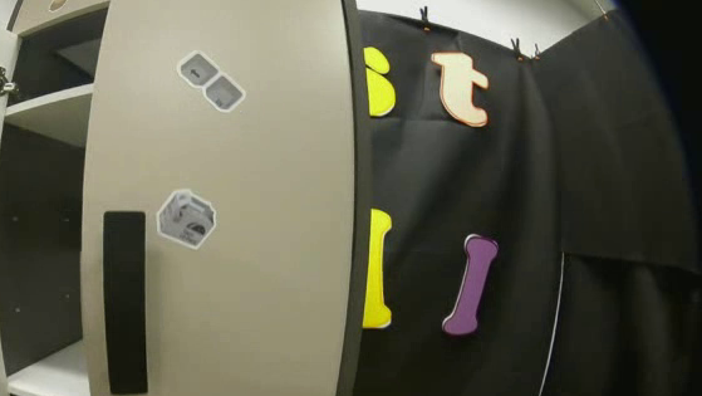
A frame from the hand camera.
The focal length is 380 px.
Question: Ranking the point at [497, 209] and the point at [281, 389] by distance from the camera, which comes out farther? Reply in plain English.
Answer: In terms of distance to the camera, between the point at [497, 209] and the point at [281, 389] the larger belongs to the point at [497, 209].

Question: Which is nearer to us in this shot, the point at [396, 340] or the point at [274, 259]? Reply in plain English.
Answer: Comparing how far the point at [396, 340] and the point at [274, 259] are from the camera, the nearer is the point at [274, 259].

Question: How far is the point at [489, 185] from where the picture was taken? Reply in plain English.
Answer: From where the picture was taken, the point at [489, 185] is about 44.0 in away.

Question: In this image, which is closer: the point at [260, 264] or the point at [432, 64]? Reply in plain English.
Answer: For the point at [260, 264] versus the point at [432, 64], closer to the camera is the point at [260, 264].

